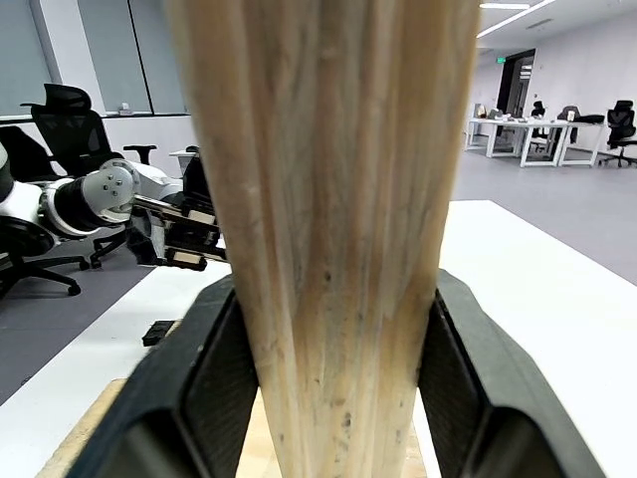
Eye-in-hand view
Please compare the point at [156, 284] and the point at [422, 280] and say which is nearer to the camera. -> point at [422, 280]
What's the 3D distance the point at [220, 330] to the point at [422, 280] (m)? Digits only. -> 0.04
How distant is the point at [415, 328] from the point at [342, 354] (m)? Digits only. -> 0.02
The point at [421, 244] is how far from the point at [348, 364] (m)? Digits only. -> 0.03
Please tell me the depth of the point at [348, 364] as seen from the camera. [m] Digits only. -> 0.07
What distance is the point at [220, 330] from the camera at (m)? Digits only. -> 0.06
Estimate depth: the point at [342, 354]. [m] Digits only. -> 0.07
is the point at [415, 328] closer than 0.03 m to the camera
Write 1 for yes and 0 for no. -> 0
